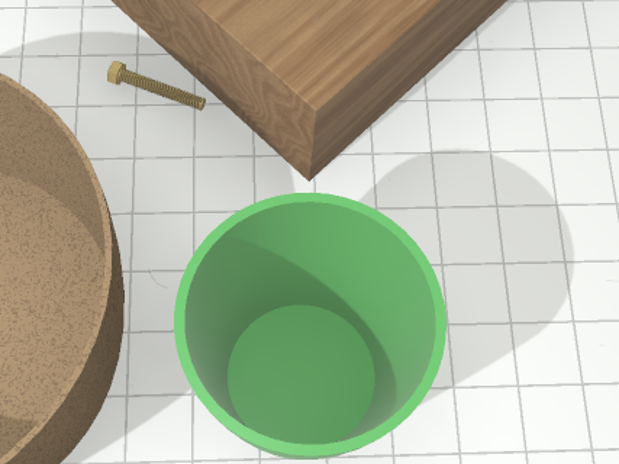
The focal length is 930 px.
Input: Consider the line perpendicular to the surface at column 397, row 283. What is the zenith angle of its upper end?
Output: 84 deg.
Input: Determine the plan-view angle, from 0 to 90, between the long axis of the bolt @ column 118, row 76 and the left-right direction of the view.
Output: 21 deg.
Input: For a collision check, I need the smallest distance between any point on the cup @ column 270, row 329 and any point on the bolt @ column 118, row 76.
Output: 0.075 m.
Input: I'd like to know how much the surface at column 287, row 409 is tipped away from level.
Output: 0 deg.
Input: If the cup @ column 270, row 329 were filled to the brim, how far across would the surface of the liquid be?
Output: 0.064 m.
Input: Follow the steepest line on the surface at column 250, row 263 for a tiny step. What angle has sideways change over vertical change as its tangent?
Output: 7 deg.
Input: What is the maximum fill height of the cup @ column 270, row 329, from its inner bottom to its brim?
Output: 0.068 m.
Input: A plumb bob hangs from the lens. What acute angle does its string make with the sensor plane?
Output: 69 deg.
